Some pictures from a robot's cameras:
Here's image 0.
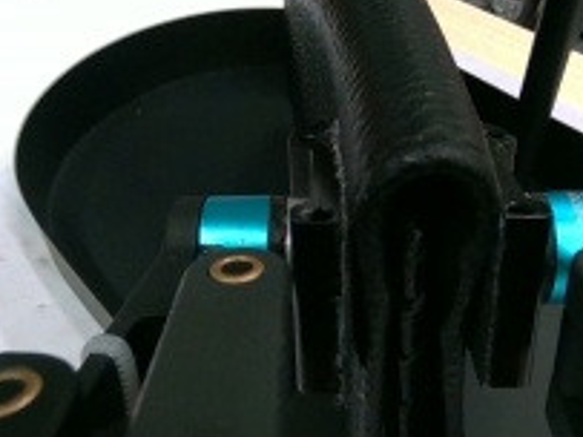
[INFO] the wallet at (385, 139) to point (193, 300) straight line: 3.1 cm
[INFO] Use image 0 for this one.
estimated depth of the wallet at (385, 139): 7.9 cm
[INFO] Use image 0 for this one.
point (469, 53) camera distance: 32.6 cm
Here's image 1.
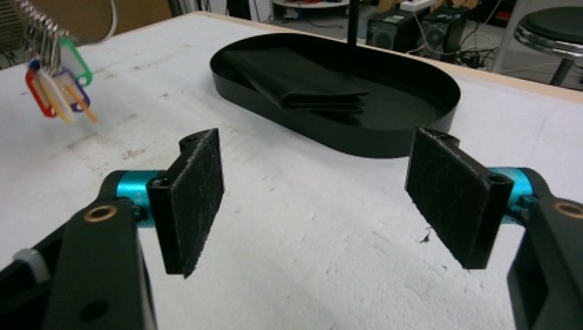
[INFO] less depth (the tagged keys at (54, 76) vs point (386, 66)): The tagged keys at (54, 76)
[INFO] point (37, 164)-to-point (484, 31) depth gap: 191.7 cm
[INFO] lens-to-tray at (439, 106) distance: 31.0 cm
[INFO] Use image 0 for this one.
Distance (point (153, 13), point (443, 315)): 29.8 cm
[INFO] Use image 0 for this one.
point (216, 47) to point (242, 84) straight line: 2.0 cm
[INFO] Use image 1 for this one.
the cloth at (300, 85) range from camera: 28.3 cm
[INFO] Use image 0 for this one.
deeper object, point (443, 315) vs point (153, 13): Point (153, 13)
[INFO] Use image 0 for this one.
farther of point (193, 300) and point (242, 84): Point (242, 84)
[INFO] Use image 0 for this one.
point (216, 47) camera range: 27.9 cm
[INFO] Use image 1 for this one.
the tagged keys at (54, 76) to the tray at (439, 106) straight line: 37.4 cm
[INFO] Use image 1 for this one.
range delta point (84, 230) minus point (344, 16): -259.1 cm
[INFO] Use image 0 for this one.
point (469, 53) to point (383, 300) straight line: 27.7 cm
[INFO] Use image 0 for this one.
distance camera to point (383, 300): 8.1 cm
